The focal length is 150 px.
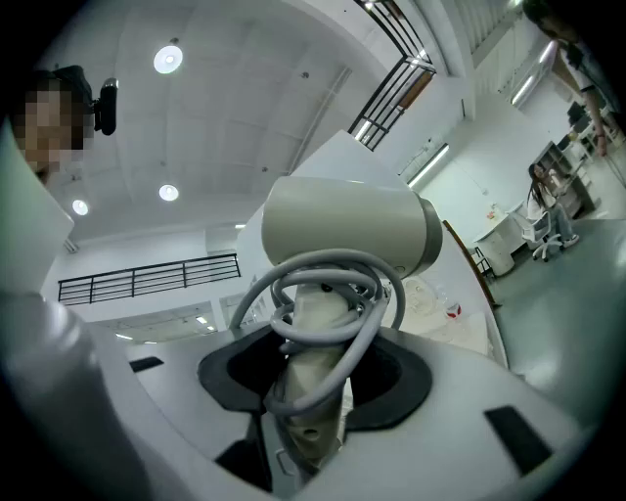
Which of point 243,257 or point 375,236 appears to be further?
point 243,257

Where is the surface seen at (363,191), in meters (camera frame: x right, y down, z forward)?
(0.035, -0.042, 0.100)

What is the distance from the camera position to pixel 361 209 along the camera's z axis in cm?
9.7

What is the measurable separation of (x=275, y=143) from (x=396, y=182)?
4842 millimetres

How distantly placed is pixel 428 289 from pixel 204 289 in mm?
4107

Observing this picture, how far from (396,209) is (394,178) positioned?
0.737 meters

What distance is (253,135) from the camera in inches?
140.36

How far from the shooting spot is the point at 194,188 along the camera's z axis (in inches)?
152.16

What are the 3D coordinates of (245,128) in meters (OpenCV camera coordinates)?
(-2.018, -3.473, 3.305)

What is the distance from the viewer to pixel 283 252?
0.333 ft

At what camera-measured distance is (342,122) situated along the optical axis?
158.73 inches

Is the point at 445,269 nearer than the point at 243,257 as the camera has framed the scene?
Yes

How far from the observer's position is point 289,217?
0.097 meters

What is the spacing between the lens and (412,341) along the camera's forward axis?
64 mm

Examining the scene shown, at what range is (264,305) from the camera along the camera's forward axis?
1651mm

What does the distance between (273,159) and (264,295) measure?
182.20 inches

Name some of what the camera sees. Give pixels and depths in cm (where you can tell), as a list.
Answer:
- grey cord (323, 294)
- hair dryer (344, 228): 9.7 cm

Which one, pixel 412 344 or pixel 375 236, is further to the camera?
pixel 375 236
